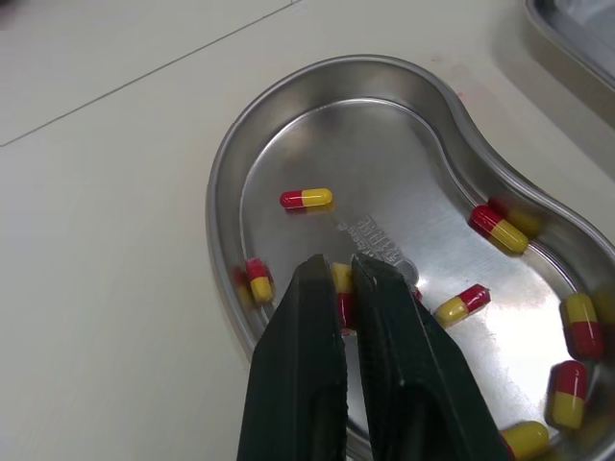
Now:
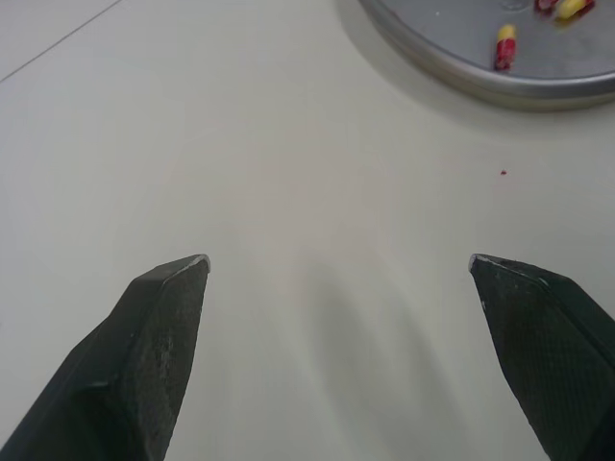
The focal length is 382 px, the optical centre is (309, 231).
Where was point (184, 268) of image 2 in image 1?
on the gripper
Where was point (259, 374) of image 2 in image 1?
out of view
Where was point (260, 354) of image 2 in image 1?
out of view
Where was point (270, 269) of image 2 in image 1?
out of view
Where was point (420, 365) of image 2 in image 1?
out of view
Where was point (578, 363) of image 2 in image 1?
on the gripper
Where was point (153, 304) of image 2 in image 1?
on the gripper
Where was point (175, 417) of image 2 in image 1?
on the gripper
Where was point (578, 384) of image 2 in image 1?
on the gripper
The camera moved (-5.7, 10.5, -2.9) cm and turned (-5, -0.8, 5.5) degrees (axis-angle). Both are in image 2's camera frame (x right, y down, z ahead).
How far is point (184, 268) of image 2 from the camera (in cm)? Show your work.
Match in image 1: it moves with the camera, so can't triangulate
Depth by eye ≈ 8.5 cm
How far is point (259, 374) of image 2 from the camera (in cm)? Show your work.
Match in image 1: out of view, so can't triangulate
Depth by eye ≈ 15.3 cm
